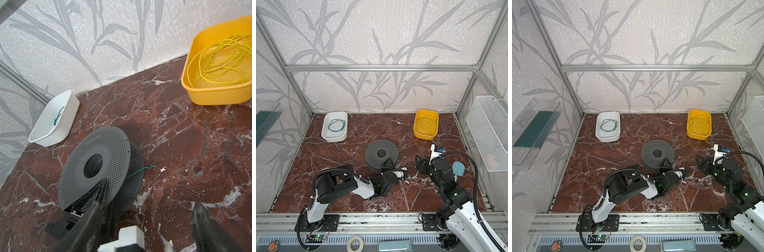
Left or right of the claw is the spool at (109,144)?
left
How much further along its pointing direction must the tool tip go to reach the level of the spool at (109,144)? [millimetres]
224
